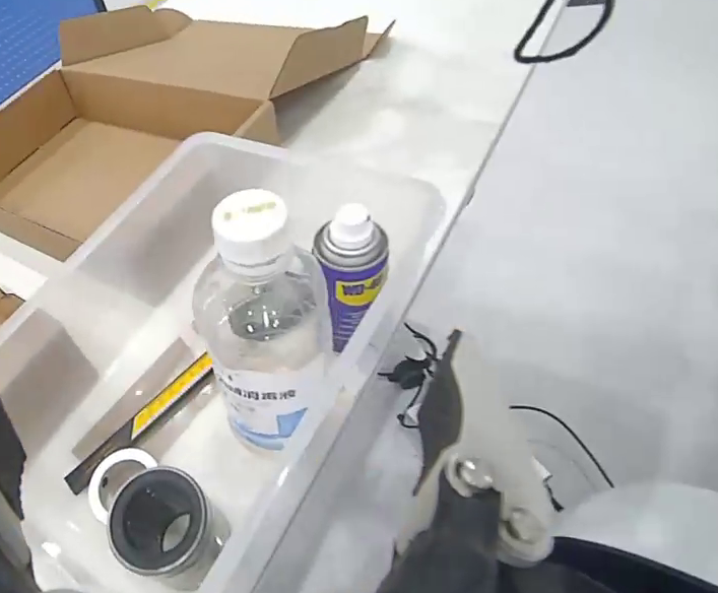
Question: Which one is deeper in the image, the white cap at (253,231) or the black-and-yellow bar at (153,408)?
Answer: The black-and-yellow bar

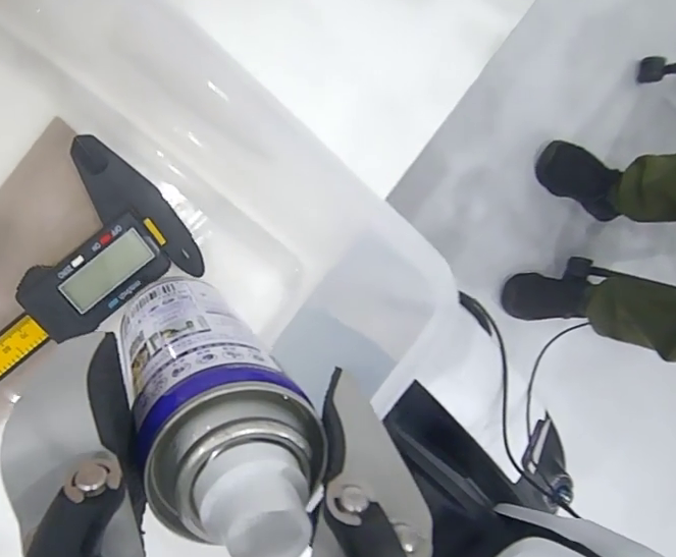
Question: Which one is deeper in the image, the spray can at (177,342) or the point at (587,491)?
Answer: The point at (587,491)

